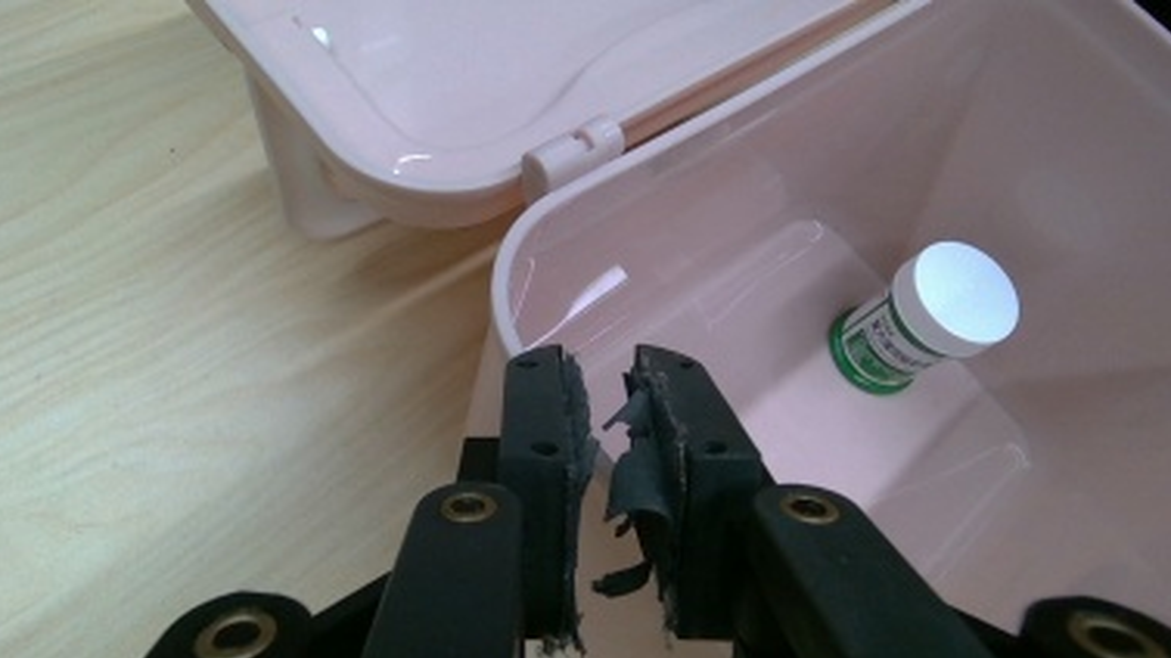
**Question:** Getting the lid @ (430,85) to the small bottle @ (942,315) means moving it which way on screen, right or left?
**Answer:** Right.

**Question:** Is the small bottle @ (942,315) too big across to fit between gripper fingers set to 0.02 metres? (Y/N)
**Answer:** Y.

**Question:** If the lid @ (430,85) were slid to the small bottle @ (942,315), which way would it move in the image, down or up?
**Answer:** Down.

